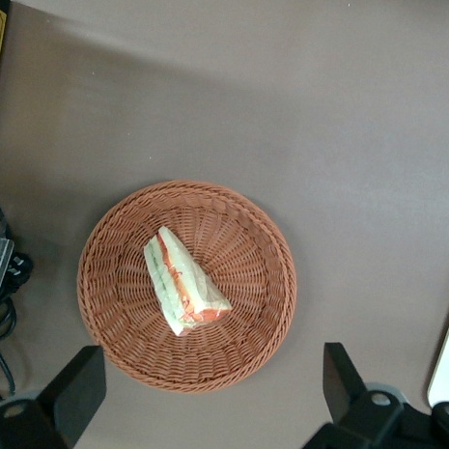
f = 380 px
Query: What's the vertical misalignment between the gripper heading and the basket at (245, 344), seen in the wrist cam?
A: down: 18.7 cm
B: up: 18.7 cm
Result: A
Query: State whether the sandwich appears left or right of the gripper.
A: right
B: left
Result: B
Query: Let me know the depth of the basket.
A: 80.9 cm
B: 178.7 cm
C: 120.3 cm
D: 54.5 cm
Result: D
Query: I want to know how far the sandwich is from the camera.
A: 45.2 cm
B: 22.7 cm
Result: A
